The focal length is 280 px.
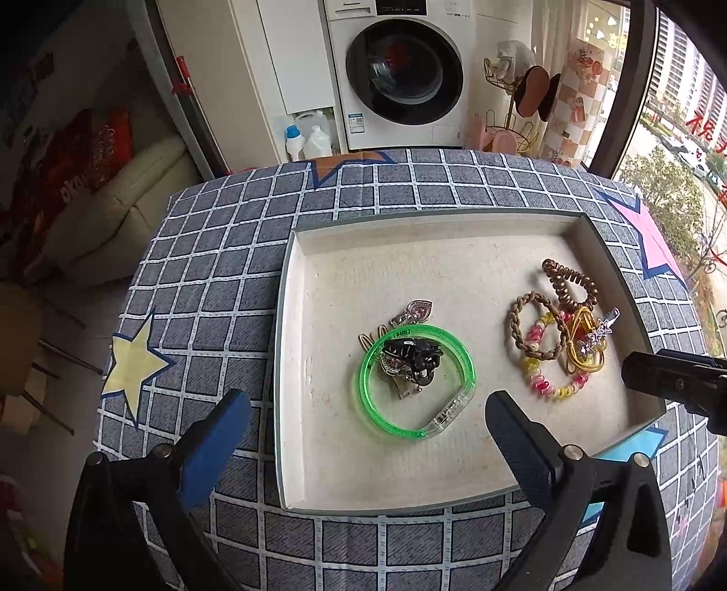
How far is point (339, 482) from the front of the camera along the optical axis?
0.522ft

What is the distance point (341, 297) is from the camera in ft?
0.738

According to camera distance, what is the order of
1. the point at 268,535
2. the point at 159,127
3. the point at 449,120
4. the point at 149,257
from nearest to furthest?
the point at 268,535, the point at 149,257, the point at 159,127, the point at 449,120

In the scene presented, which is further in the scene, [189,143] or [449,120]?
[449,120]

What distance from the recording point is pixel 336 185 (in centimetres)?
30.0

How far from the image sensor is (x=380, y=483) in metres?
0.156

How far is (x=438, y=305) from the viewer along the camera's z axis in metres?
0.212

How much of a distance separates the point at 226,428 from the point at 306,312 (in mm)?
141

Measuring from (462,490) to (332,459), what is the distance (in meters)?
0.089

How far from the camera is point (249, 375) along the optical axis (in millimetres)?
203

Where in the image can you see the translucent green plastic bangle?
[417, 378]

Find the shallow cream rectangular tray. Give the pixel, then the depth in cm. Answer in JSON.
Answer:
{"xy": [291, 255], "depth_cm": 21.8}

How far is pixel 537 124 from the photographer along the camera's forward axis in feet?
2.870

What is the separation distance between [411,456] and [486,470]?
52 millimetres

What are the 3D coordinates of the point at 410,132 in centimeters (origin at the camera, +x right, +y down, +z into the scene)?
(20.9, -84.6, 112.8)

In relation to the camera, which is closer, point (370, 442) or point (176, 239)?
point (370, 442)

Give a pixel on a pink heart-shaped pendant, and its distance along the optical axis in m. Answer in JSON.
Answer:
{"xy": [417, 311], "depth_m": 0.204}

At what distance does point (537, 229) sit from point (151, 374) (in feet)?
1.330

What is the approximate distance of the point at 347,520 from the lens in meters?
0.147

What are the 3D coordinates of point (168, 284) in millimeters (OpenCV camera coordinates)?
(-225, -30, 261)
